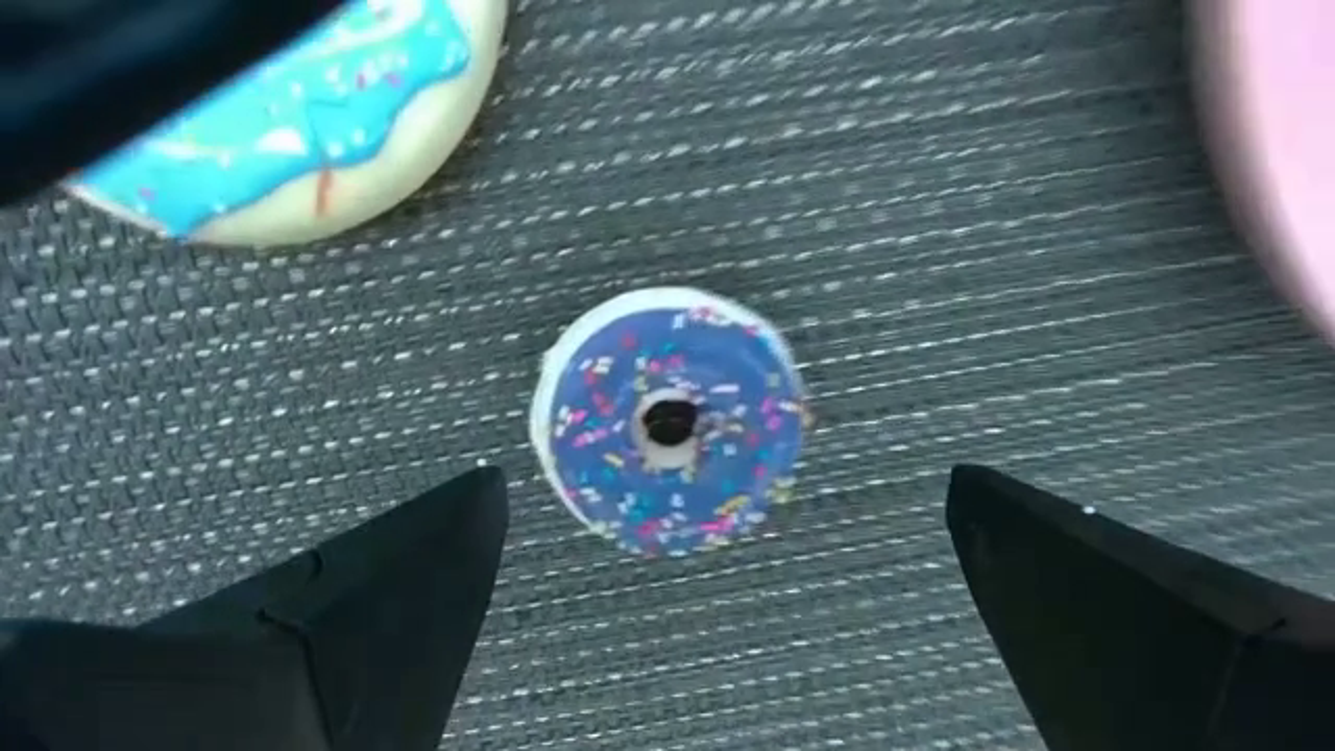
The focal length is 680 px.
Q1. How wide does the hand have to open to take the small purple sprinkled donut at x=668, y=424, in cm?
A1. I'd estimate 4.9 centimeters.

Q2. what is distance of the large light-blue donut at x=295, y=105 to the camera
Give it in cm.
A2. It's 9.0 centimeters away.

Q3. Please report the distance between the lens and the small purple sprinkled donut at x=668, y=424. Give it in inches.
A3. It's roughly 4.7 inches from the lens.

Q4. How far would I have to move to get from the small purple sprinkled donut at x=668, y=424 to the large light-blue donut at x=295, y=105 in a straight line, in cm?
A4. Estimated: 7.3 centimeters.

